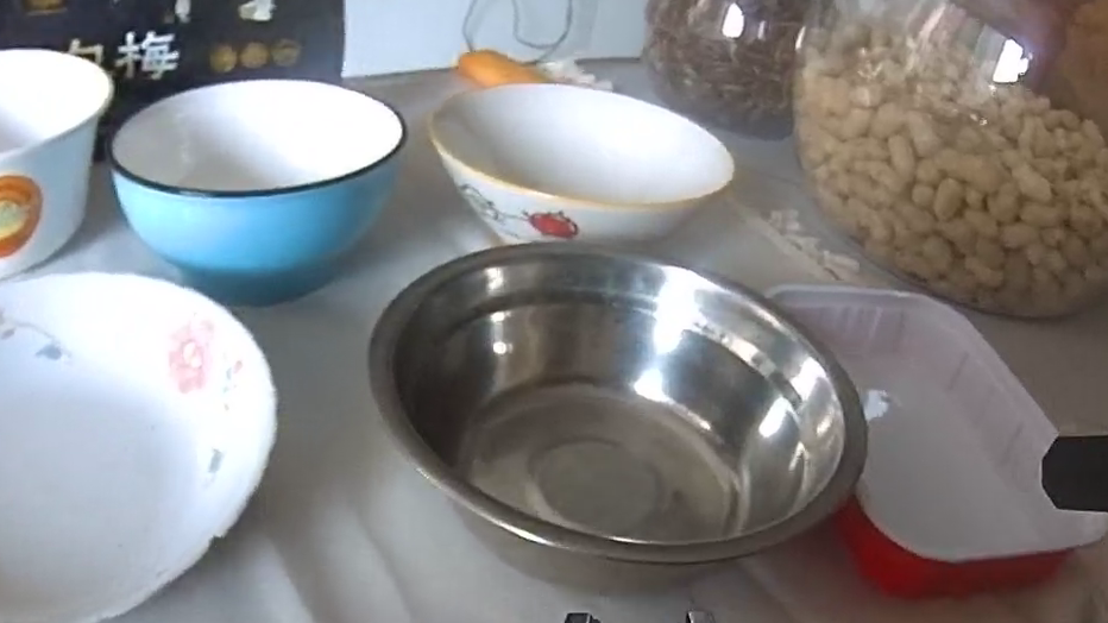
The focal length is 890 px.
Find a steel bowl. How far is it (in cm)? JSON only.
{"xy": [621, 406], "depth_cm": 37.2}
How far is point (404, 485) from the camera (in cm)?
31.8
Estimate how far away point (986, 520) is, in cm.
36.3
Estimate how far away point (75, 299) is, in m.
0.31
